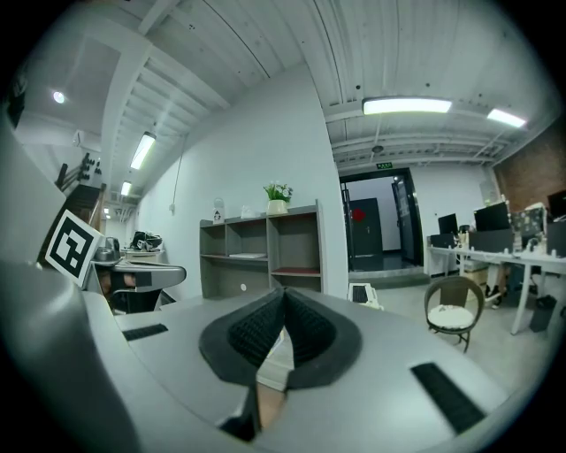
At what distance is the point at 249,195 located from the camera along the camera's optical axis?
33.38 inches

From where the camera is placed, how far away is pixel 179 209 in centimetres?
131.2

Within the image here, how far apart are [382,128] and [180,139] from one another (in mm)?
3302

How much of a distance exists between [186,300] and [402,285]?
3.386 m

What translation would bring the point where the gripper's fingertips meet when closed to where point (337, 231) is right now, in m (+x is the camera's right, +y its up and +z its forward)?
(0.251, 0.023, 0.498)

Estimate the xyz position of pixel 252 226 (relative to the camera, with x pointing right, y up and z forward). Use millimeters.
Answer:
(-206, -11, 809)

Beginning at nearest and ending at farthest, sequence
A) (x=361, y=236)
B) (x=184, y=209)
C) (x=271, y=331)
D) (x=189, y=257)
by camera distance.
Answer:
(x=271, y=331)
(x=189, y=257)
(x=184, y=209)
(x=361, y=236)

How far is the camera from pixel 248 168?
2.880ft

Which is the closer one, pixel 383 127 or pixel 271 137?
pixel 271 137

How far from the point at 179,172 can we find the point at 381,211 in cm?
449.0

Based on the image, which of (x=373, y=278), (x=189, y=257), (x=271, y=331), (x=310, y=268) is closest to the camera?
(x=271, y=331)

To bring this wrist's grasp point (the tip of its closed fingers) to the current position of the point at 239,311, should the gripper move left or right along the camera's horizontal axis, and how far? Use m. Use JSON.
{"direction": "left", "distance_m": 0.020}

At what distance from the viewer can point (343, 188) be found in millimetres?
3656

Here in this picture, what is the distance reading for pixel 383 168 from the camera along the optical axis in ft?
6.747

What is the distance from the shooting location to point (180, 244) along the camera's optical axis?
123.0cm

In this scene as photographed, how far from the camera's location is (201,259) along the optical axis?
84.5cm

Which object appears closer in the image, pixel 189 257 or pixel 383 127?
pixel 189 257

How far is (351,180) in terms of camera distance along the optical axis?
304.5cm

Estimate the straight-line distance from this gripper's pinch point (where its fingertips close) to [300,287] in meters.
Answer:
0.614

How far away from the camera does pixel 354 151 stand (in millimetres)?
2306

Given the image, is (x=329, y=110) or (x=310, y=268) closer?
(x=310, y=268)

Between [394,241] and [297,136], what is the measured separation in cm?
380.1

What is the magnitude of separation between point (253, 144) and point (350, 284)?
66.55 inches

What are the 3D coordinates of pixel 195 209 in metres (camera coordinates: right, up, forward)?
(-0.870, 0.154, 1.141)

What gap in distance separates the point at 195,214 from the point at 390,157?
352.1 cm

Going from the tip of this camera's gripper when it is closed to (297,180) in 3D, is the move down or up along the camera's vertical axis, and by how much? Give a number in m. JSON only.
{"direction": "up", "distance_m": 0.303}

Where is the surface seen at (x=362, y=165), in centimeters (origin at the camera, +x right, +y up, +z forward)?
(164.3, 127.6, 249.8)
